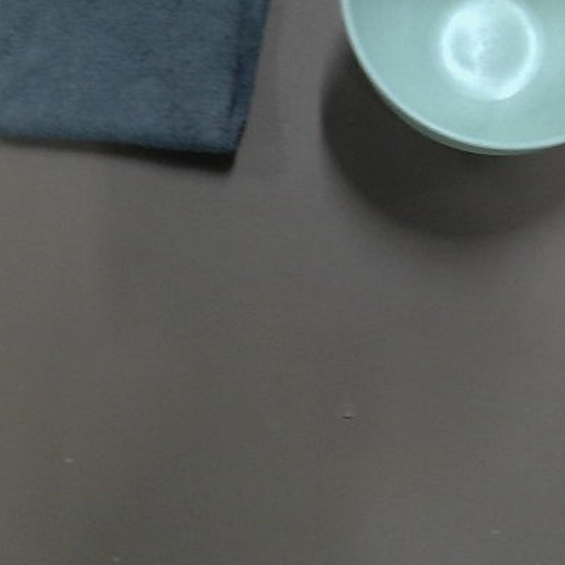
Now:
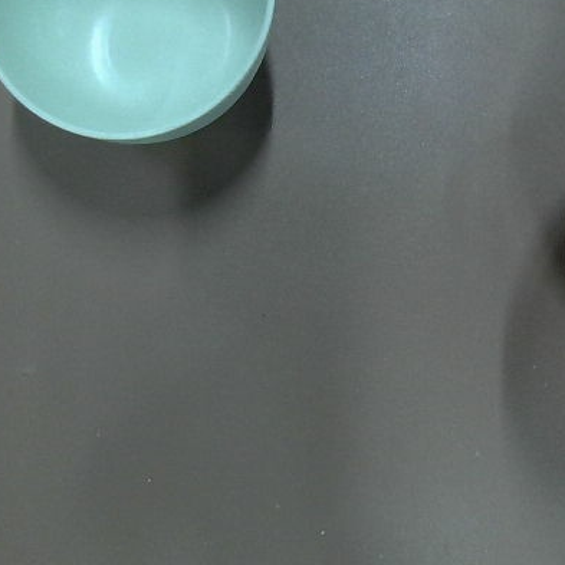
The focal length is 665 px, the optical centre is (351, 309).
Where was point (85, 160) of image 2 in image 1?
[403, 178]
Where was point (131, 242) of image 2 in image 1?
[459, 267]
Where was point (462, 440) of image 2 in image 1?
out of view
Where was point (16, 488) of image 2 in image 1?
[342, 545]
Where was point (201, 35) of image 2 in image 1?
[532, 39]
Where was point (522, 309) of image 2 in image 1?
out of view
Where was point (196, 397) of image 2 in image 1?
[540, 438]
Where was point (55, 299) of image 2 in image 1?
[377, 333]
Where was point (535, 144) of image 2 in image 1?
out of view
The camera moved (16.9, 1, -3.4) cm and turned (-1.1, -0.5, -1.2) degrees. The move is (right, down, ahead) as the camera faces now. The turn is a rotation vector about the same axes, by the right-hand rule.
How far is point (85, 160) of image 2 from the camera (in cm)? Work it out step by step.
Match in image 1: (403, 178)
Lens distortion: small
Without the rotation = (403, 178) rotated by (1.1, 0.5, 1.2) degrees = (412, 166)
Disparity in x = 412 - 85 = 327 px
Pixels from centre = 412 - 351 = 61 px
Depth = (focal length × move right - pixels from centre × move ahead) / disparity = (665 × 16.9 - 61 × (-3.4)) / 327 = (11238.5 - (-207.4)) / 327 = 11445.9 / 327 = 35.0 cm
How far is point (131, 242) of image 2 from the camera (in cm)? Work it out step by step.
Match in image 1: (459, 267)
Lens distortion: small
Without the rotation = (459, 267) rotated by (1.1, 0.5, 1.2) degrees = (466, 256)
Disparity in x = 466 - 131 = 335 px
Pixels from centre = 466 - 351 = 115 px
Depth = (focal length × move right - pixels from centre × move ahead) / disparity = (665 × 16.9 - 115 × (-3.4)) / 335 = (11238.5 - (-391)) / 335 = 11629.5 / 335 = 34.7 cm
